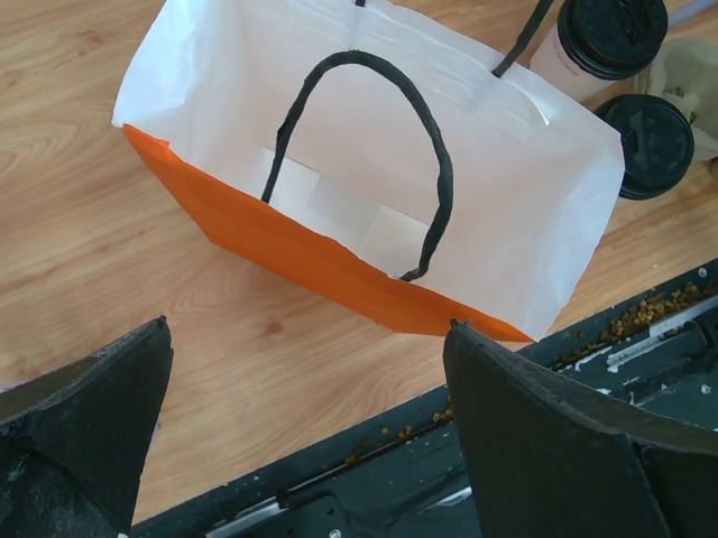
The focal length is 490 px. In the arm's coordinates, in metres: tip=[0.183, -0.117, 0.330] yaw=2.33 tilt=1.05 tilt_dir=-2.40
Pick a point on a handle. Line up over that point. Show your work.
Handle: at (350, 56)
Going straight down, the gripper lands at: (291, 345)
Offset right in the picture: about 0.025 m
Offset up in the picture: about 0.154 m
Picture right, in the arm's axes = (cos(yaw), sin(yaw)) = (cos(2.33), sin(2.33)) = (-0.688, 0.725)
Picture up, in the arm's axes = (-sin(yaw), cos(yaw)) = (-0.725, -0.688)
Move = offset right * picture right + offset up * picture up = 0.025 * (-0.688, 0.725) + 0.154 * (-0.725, -0.688) = (-0.129, -0.088) m
Goal = tip + move = (0.183, -0.117) + (-0.129, -0.088) = (0.054, -0.205) m
Distance to move = sqrt((-0.129)^2 + (-0.088)^2) = 0.156 m
Lined up to begin with (within 0.02 m)? 0.156 >= 0.02, so no
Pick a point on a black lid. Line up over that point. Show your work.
Black lid: at (647, 120)
Going straight down, the gripper lands at: (291, 345)
Offset right in the picture: about 0.284 m
Offset up in the picture: about 0.184 m
Picture right, in the arm's axes = (cos(yaw), sin(yaw)) = (cos(2.33), sin(2.33)) = (-0.688, 0.725)
Picture up, in the arm's axes = (-sin(yaw), cos(yaw)) = (-0.725, -0.688)
Move = offset right * picture right + offset up * picture up = 0.284 * (-0.688, 0.725) + 0.184 * (-0.725, -0.688) = (-0.329, 0.079) m
Goal = tip + move = (0.183, -0.117) + (-0.329, 0.079) = (-0.146, -0.038) m
Distance to move = sqrt((-0.329)^2 + 0.079^2) = 0.338 m
Lined up to begin with (within 0.02 m)? 0.338 >= 0.02, so no
